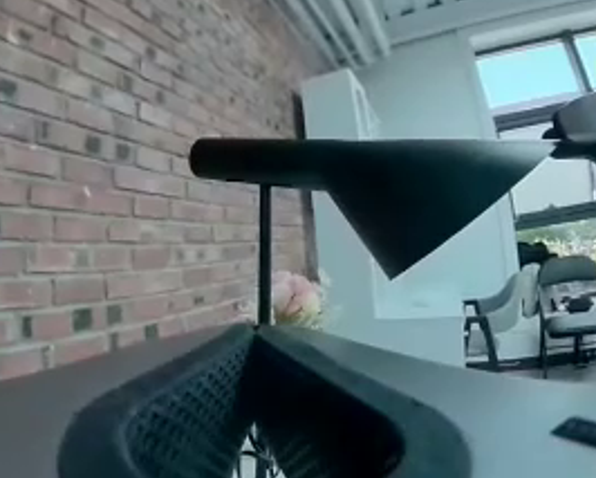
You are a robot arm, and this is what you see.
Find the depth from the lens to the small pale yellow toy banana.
This photo doesn't show any small pale yellow toy banana.
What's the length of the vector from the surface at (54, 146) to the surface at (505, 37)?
3.332 m
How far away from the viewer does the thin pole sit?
0.310 m
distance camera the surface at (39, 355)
0.496 m
